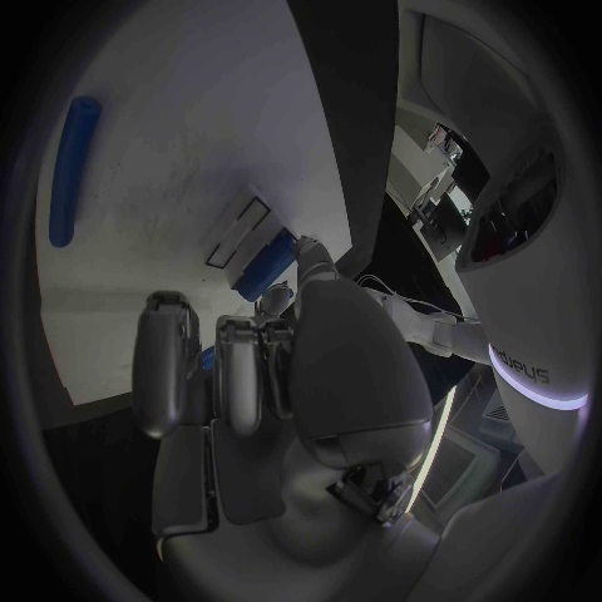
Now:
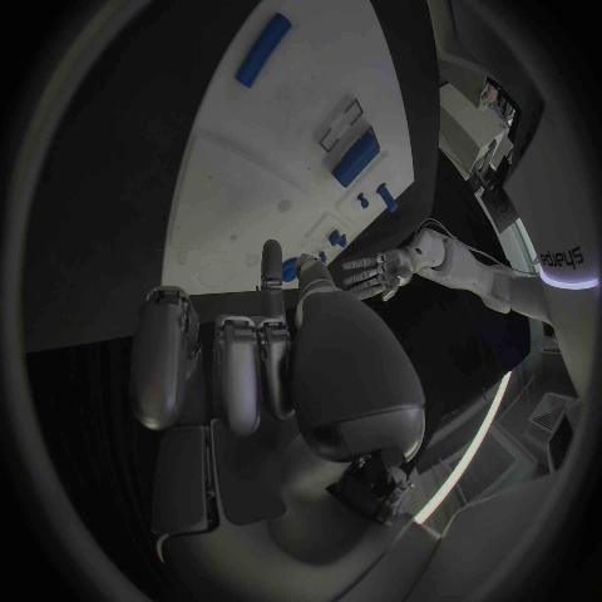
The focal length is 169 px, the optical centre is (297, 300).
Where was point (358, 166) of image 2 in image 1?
[266, 280]
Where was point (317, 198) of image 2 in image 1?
[225, 301]
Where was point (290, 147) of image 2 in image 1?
[167, 271]
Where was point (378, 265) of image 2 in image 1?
hidden
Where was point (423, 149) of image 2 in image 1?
[363, 217]
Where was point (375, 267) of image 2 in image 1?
hidden
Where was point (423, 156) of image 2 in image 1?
[363, 222]
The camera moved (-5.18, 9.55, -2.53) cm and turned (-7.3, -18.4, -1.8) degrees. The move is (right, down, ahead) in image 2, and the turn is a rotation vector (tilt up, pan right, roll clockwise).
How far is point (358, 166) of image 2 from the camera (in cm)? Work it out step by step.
Same point in image 1: (266, 280)
Lens distortion: too large to triangulate
Depth by eye ≈ 17.0 cm
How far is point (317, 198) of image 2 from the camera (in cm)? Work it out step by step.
Same point in image 1: (225, 301)
Lens distortion: too large to triangulate
Depth by eye ≈ 23.4 cm
